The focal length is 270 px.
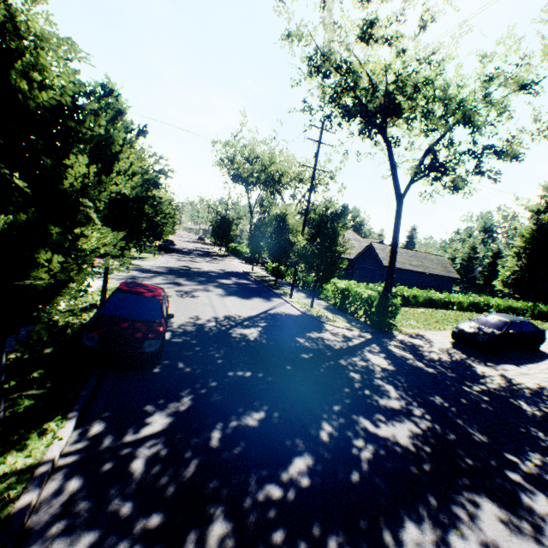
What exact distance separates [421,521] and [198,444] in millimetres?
3805

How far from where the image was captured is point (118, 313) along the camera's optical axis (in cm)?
743

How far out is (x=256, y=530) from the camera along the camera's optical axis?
3.69 metres

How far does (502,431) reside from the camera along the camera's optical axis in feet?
23.3

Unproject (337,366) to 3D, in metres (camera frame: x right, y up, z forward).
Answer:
(2.21, -3.19, 9.50)

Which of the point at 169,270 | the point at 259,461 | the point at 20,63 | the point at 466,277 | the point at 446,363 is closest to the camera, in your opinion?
the point at 20,63

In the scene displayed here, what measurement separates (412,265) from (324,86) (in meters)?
20.0

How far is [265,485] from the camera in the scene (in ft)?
14.4

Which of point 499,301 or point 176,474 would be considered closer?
point 176,474

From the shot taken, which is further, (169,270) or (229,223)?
(229,223)

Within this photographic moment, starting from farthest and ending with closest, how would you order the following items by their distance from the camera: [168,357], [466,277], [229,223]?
[466,277] > [229,223] > [168,357]

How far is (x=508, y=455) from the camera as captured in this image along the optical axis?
6.18m

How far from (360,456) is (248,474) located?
230 centimetres

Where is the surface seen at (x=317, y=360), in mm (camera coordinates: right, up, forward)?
(1531, -3047, 9703)

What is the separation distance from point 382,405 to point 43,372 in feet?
27.3

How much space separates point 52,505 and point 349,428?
209 inches

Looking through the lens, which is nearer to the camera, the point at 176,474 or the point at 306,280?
the point at 176,474

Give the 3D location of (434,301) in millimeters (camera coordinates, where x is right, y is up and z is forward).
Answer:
(16031, -2779, 27359)

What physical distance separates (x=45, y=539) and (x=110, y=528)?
659 mm

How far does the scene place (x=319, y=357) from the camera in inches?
393

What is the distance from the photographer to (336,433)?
5938 millimetres

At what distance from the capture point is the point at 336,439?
575cm

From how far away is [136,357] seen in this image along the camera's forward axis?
6539 millimetres
